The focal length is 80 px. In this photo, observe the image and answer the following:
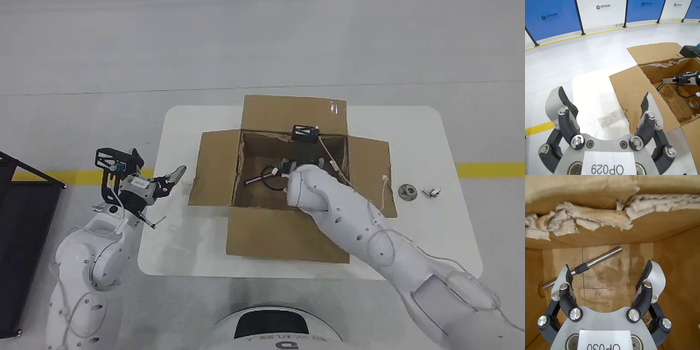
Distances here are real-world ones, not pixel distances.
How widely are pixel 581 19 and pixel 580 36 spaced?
44.2 cm

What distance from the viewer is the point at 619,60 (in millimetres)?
1631

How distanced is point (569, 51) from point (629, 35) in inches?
66.79

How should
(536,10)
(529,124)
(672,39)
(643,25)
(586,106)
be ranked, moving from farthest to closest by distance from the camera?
1. (643,25)
2. (672,39)
3. (536,10)
4. (529,124)
5. (586,106)

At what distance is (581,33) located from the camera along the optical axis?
234.6 centimetres

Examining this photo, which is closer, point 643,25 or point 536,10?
point 536,10

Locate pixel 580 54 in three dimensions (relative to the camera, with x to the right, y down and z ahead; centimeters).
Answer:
(-72.1, -74.3, 172.8)

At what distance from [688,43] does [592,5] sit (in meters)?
2.746

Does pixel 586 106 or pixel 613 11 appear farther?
pixel 613 11

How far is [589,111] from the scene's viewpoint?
36.1 centimetres

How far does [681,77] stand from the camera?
0.310 meters

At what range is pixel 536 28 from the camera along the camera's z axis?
5.836 ft

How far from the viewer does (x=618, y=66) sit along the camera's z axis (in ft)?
1.803

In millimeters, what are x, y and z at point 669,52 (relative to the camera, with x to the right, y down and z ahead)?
(258, -160, 371)

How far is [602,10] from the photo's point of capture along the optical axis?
2132 millimetres

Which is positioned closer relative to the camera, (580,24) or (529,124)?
(529,124)

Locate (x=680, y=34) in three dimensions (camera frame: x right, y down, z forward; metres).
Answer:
(2.131, -1.675, 2.482)

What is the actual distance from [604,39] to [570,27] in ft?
3.402

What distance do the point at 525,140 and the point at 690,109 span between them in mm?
1547

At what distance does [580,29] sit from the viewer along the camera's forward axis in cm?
226.2

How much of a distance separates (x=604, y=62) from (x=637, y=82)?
1.410 metres

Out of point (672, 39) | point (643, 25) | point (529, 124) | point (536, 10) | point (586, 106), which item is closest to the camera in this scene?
point (586, 106)

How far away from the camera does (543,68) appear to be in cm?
143.9
